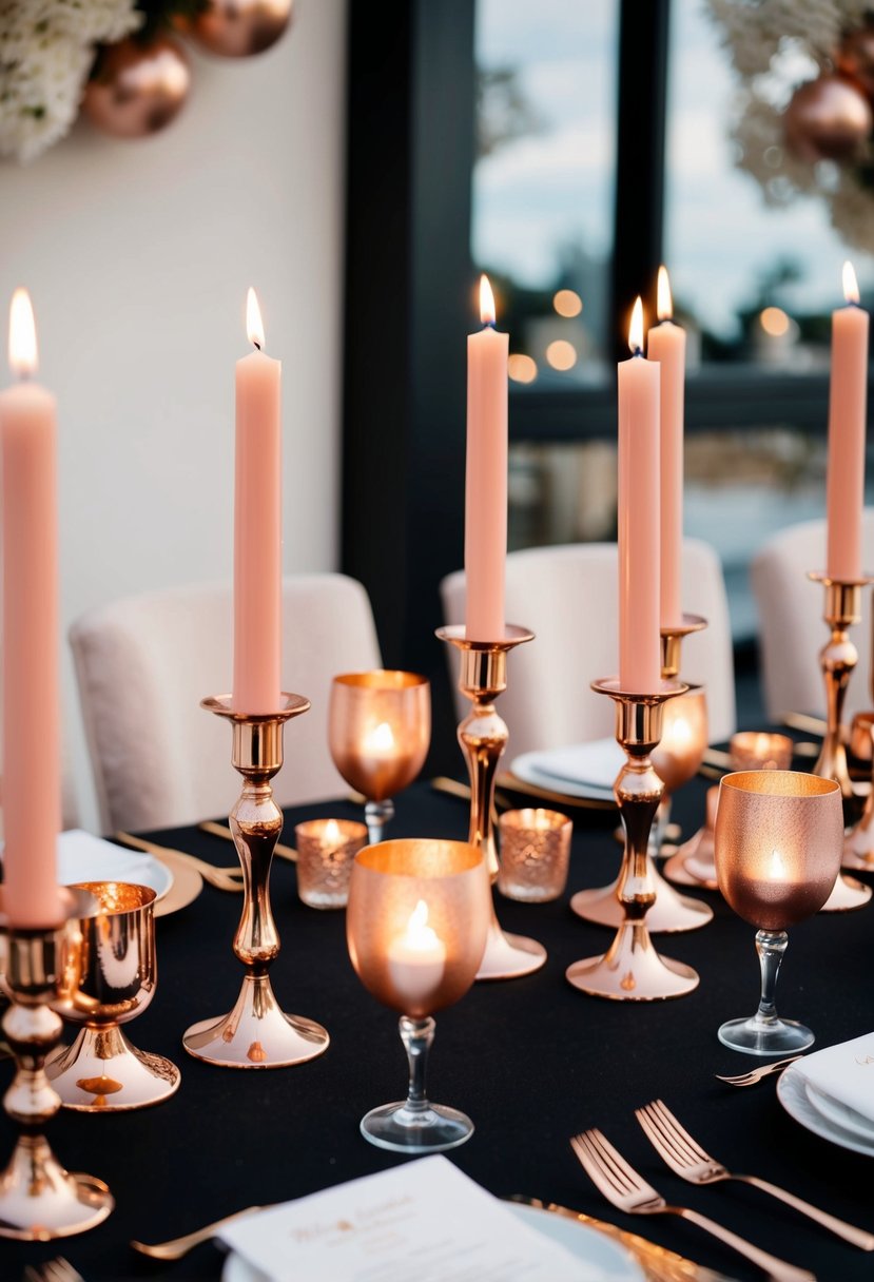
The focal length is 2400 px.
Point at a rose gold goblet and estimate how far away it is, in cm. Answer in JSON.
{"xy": [418, 965], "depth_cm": 113.4}
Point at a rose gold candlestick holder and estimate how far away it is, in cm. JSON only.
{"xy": [256, 921], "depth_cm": 129.5}
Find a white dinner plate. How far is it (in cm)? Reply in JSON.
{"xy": [108, 862], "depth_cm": 157.8}
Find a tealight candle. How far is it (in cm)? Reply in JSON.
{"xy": [416, 957], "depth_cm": 113.4}
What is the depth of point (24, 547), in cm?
104.9
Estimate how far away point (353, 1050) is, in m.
1.30
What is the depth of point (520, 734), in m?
2.17
